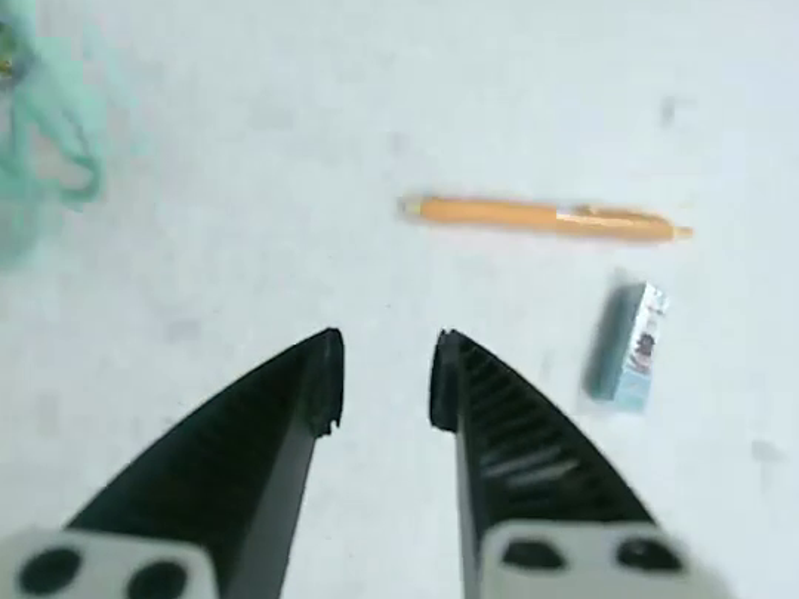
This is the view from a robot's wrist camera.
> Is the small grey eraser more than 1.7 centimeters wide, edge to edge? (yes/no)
Yes
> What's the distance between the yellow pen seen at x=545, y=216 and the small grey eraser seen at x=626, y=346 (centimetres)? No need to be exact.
7 centimeters
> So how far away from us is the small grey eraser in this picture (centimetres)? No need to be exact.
33 centimeters
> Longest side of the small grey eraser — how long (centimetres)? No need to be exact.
7 centimeters
